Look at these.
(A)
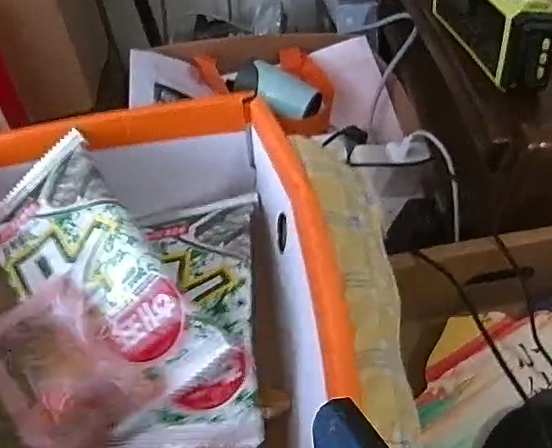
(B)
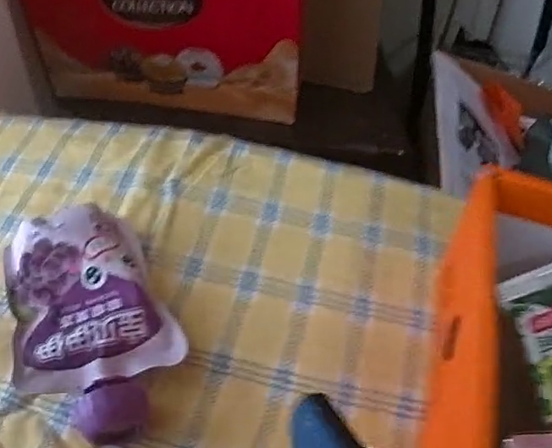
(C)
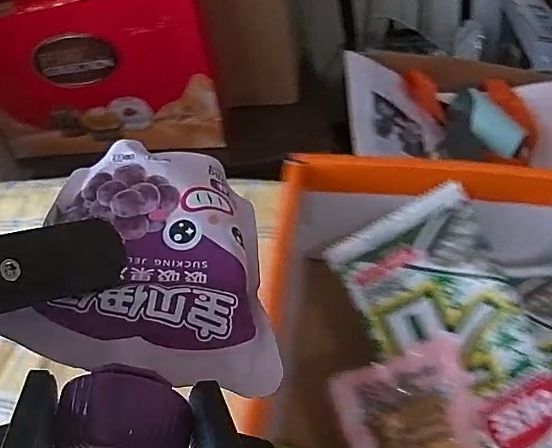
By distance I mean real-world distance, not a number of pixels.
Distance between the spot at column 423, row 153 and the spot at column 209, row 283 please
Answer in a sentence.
The real-world distance between the spot at column 423, row 153 and the spot at column 209, row 283 is approximately 0.549m.

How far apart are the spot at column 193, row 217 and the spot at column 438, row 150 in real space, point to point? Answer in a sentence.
A string stretched from the spot at column 193, row 217 to the spot at column 438, row 150 would measure 0.550m.

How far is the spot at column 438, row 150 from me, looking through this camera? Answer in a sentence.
The picture puts the spot at column 438, row 150 at a depth of 0.637m.

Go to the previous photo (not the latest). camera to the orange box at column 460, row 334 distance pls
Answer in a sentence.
The distance from the camera to the orange box at column 460, row 334 is 0.191m.

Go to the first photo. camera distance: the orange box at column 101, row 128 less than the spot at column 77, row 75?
yep

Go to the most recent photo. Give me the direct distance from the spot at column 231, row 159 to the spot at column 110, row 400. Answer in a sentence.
The straight-line distance between the spot at column 231, row 159 and the spot at column 110, row 400 is 0.571m.

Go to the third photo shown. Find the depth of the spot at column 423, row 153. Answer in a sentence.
The z-distance from the camera to the spot at column 423, row 153 is 0.636m.

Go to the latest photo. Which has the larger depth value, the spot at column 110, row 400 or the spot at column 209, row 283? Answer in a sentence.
Seen from the camera, of the spot at column 110, row 400 and the spot at column 209, row 283 the further one is the spot at column 209, row 283.

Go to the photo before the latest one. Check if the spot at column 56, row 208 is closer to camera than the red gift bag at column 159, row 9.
yep

